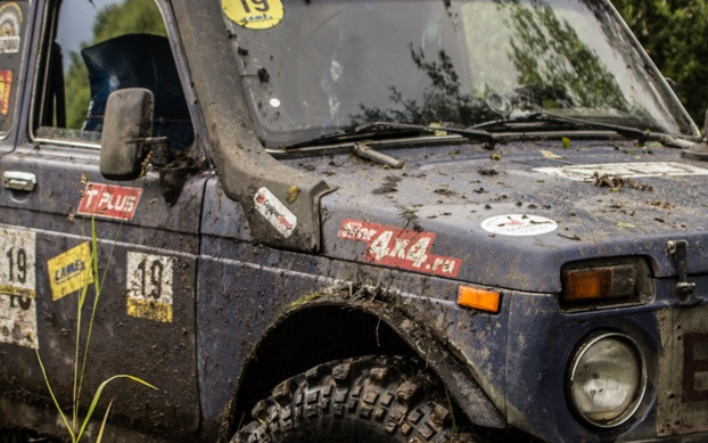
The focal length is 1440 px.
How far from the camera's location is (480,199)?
380 centimetres

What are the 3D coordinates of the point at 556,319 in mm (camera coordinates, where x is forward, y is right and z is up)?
(3328, 469, -227)

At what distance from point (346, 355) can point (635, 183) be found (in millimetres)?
955

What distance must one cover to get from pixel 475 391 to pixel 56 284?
191 cm

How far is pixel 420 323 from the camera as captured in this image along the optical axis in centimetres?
361

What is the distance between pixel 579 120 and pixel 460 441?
1.65 meters

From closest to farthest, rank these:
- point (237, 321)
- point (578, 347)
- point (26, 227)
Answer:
point (578, 347) → point (237, 321) → point (26, 227)

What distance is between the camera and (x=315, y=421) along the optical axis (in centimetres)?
378

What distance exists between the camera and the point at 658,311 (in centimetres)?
343

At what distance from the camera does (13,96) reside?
524cm

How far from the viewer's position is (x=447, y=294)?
3.55 meters

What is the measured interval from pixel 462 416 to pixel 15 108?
2.39 m

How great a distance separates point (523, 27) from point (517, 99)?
36 centimetres

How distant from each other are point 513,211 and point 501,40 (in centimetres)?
135

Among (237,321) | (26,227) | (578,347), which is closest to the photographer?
(578,347)

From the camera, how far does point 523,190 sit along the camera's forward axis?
3904 millimetres

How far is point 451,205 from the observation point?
148 inches

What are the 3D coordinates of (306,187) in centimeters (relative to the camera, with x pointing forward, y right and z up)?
(398, -13, 9)

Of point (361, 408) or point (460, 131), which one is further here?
point (460, 131)

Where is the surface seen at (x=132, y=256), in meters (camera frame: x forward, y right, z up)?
(4.53, -0.69, -0.11)

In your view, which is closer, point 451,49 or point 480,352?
point 480,352

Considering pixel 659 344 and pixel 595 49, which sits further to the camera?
pixel 595 49

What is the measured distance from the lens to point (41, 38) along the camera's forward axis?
5186 mm
